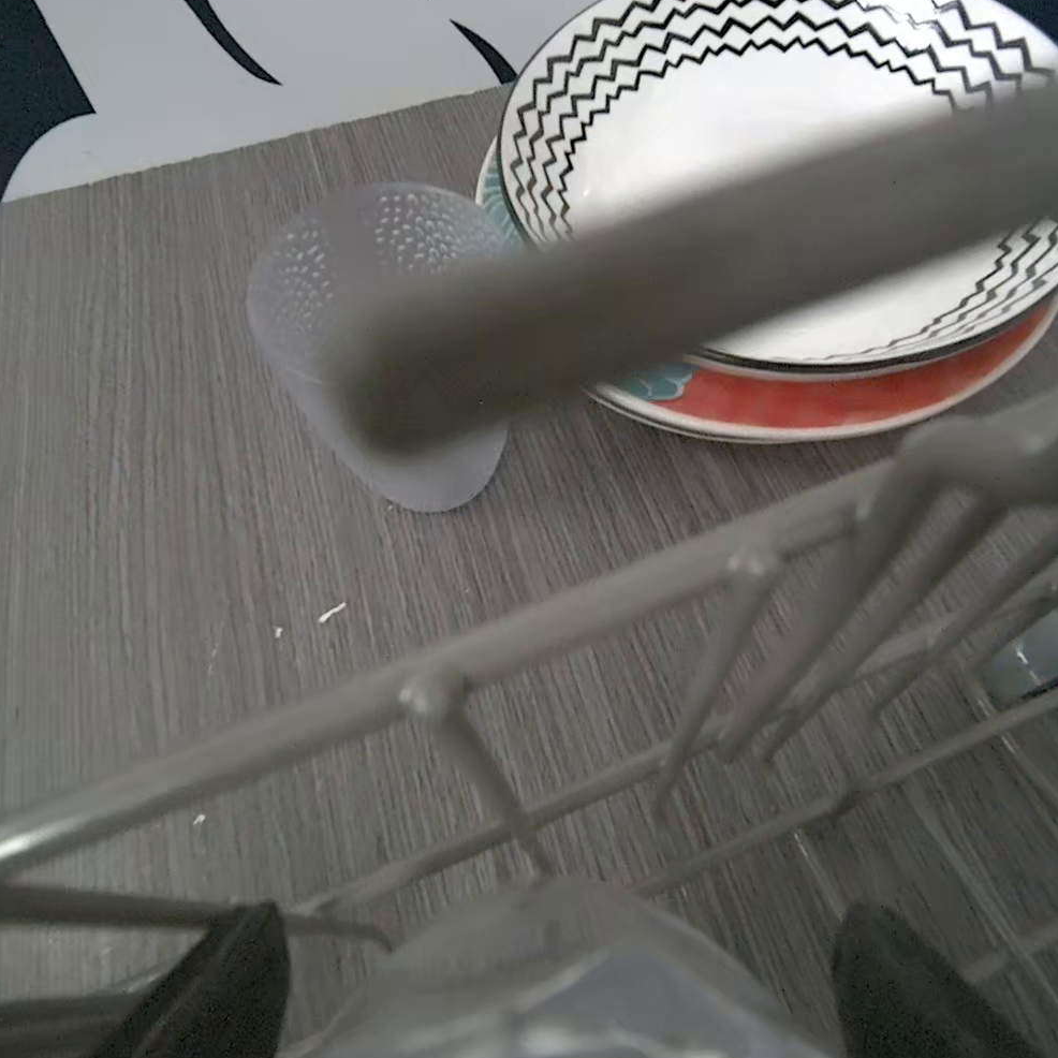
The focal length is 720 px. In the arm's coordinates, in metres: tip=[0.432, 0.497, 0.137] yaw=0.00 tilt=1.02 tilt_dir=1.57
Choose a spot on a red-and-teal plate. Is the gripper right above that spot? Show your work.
Red-and-teal plate: pixel (809, 398)
Going straight down, the gripper lands at: (579, 979)
Offset right in the image ≈ 0.064 m
Offset up in the image ≈ 0.130 m
Image right, in the arm's axes = (cos(yaw), sin(yaw)) = (cos(0.00), sin(0.00)) = (1.000, 0.000)
Image up, in the arm's axes = (-sin(yaw), cos(yaw)) = (0.000, 1.000)
Move = offset right × image right + offset up × image up = 0.064 × (1.000, 0.000) + 0.130 × (0.000, 1.000) = (0.064, 0.130) m
New position = tip + move = (0.432, 0.497) + (0.064, 0.130) = (0.496, 0.627) m
Length of the move = √(0.064² + 0.130²) = 0.145 m
Lined up (within 0.02 m)? 0.145 ≥ 0.02, so no
